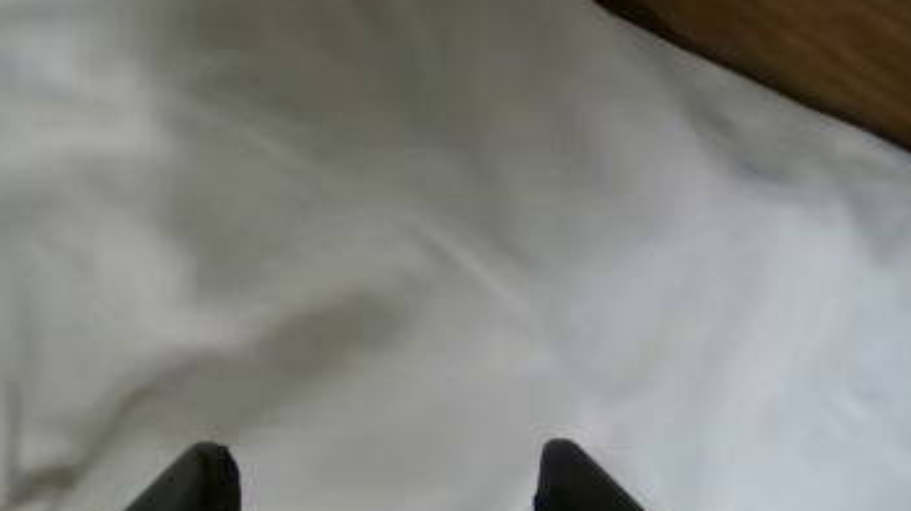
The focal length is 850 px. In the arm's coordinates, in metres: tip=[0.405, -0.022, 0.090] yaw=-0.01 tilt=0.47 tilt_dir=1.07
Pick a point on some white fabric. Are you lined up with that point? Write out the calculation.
White fabric: pixel (315, 206)
Spot straight below the gripper: (264, 313)
Offset right in the image ≈ 0.012 m
Offset up in the image ≈ 0.025 m
Image right, in the arm's axes = (cos(yaw), sin(yaw)) = (cos(-0.01), sin(-0.01)) = (1.000, -0.010)
Image up, in the arm's axes = (-sin(yaw), cos(yaw)) = (0.010, 1.000)
Move = offset right × image right + offset up × image up = 0.012 × (1.000, -0.010) + 0.025 × (0.010, 1.000) = (0.012, 0.025) m
Goal = tip + move = (0.405, -0.022) + (0.012, 0.025) = (0.417, 0.003) m
Distance to move = √(0.012² + 0.025²) = 0.028 m
Lined up (within 0.02 m)? 0.028 ≥ 0.02, so no
